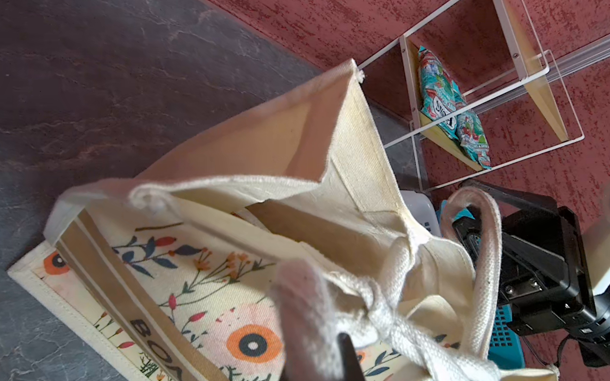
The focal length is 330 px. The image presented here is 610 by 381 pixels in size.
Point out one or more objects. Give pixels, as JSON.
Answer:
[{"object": "loose knot", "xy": [385, 313]}]

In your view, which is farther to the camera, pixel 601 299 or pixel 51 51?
pixel 51 51

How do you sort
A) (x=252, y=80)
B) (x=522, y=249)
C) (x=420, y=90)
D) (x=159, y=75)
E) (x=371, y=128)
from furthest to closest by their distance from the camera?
(x=420, y=90), (x=252, y=80), (x=159, y=75), (x=522, y=249), (x=371, y=128)

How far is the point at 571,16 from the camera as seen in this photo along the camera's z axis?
0.62 meters

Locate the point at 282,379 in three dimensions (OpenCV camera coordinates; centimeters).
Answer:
(-0.5, 4.1, 7.9)

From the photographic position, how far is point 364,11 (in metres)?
0.58

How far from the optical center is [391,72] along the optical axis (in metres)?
0.73

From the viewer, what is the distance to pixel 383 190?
0.18 m

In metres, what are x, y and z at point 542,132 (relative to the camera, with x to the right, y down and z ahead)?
(0.597, -0.137, 0.786)

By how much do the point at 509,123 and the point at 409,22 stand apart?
443mm

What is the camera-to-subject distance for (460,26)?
617 mm

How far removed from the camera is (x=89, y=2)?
0.39m

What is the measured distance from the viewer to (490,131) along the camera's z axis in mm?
878

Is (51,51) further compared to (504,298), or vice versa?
(51,51)

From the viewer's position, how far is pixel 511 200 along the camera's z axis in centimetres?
27.7

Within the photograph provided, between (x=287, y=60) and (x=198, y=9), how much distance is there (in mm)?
180

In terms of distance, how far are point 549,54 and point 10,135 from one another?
0.98 metres

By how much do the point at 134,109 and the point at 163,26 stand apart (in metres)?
0.13
